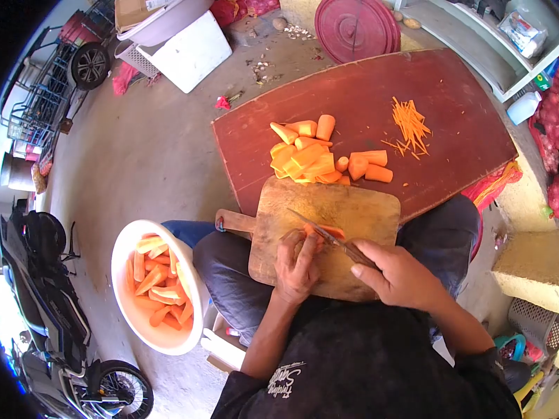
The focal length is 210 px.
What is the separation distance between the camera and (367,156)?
1.365ft

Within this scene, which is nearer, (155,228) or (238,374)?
(238,374)

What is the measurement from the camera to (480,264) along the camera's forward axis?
2.205 feet

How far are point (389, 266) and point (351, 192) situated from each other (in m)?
0.203

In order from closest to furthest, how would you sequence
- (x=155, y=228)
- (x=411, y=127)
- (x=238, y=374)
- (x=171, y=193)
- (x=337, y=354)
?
1. (x=337, y=354)
2. (x=238, y=374)
3. (x=411, y=127)
4. (x=155, y=228)
5. (x=171, y=193)

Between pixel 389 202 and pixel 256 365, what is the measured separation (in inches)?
16.82

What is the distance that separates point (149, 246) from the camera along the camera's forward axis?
0.506 meters

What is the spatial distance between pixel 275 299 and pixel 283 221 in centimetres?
15.9

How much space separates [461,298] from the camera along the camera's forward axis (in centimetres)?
66.8

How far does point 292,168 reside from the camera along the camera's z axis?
42.7 centimetres

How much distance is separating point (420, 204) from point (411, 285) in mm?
257

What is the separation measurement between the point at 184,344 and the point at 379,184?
601 mm

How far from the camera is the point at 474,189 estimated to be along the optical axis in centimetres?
46.5

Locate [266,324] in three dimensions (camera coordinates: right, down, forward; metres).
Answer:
(-0.031, 0.225, 0.377)

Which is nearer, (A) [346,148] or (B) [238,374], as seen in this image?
(B) [238,374]

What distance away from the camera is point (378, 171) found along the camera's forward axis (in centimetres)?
41.2

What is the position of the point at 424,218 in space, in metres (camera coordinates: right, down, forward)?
(0.376, 0.020, 0.467)

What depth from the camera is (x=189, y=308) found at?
0.486 m

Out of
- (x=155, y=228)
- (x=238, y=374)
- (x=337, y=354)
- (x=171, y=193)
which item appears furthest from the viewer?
(x=171, y=193)

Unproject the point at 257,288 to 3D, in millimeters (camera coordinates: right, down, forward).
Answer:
(-49, 166, 429)

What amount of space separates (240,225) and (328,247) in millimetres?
193

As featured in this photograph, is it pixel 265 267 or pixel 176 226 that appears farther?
pixel 176 226

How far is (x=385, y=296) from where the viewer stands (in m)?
0.241
